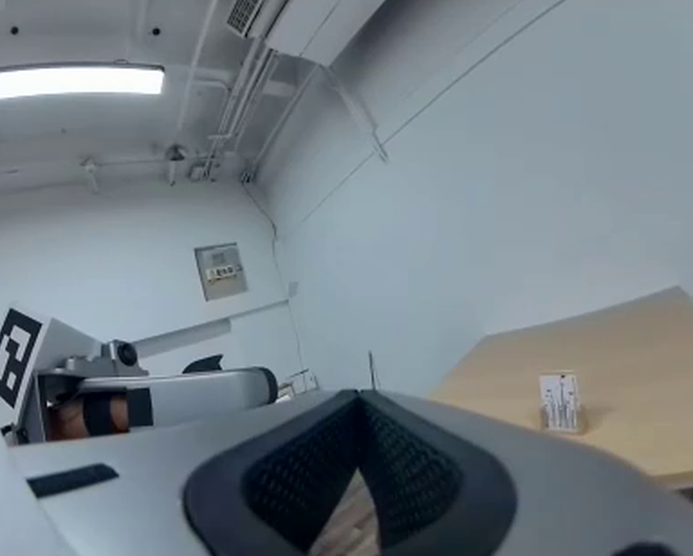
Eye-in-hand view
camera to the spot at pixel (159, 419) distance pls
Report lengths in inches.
4.7 inches
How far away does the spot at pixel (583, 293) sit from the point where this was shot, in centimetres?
97.1 centimetres
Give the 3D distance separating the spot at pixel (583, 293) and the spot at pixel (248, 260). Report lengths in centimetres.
272.5 centimetres
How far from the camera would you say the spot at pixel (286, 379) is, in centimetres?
266.0 centimetres
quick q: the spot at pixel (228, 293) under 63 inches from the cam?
nope
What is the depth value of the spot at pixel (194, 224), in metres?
2.501 metres
